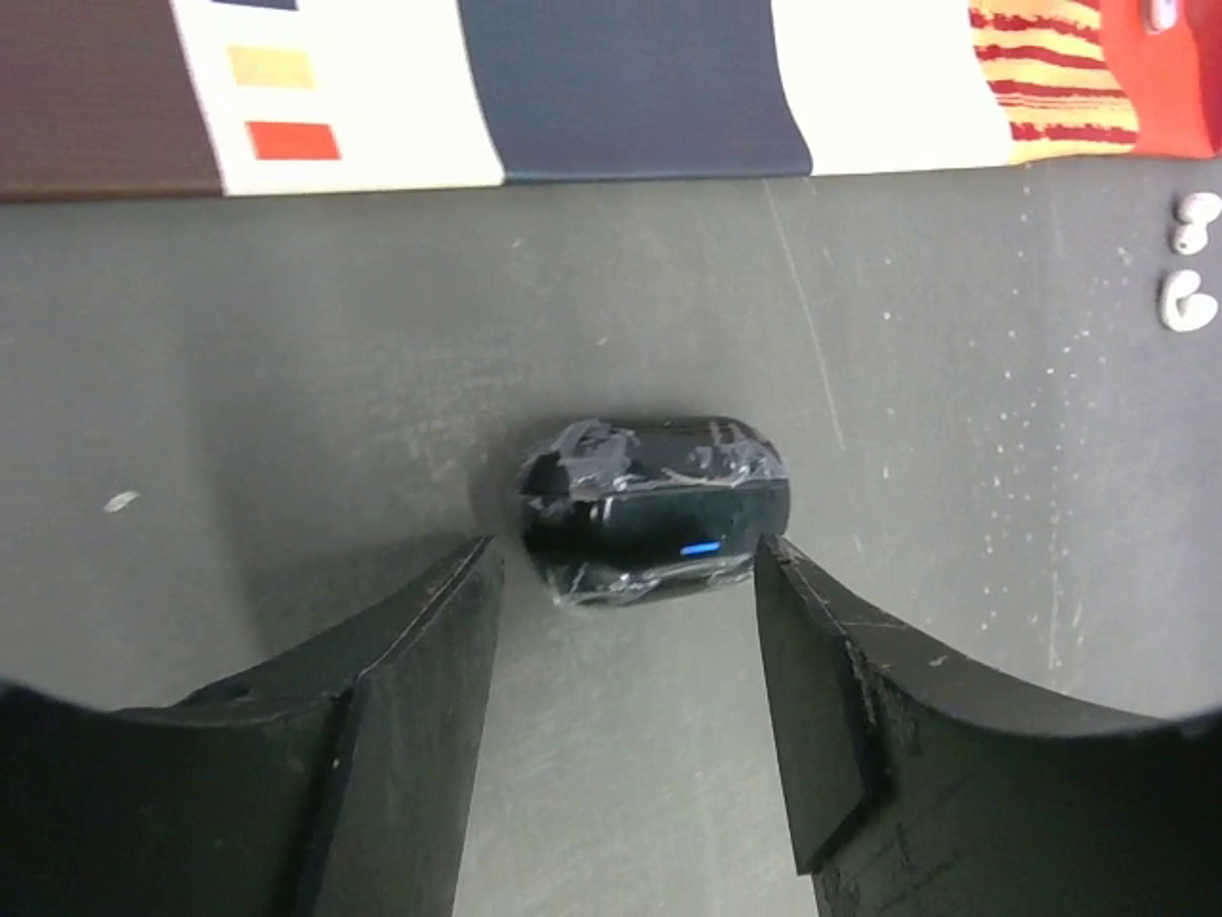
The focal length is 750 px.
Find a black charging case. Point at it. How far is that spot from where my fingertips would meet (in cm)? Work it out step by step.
Where the fingertips would meet: at (625, 556), depth ≈ 14.9 cm
Black charging case: at (652, 511), depth ≈ 14.7 cm
Ahead = object depth − fingertip depth = 14.7 − 14.9 = -0.2 cm
Right of the fingertips ≈ 0.5 cm
Down from the fingertips ≈ -0.9 cm
Total distance = √(ahead² + right² + down²) = √((-0.2)² + 0.5² + (-0.9)²) = 1.0 cm
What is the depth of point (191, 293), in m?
0.124
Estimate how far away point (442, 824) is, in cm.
10.6
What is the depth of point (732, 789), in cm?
19.7
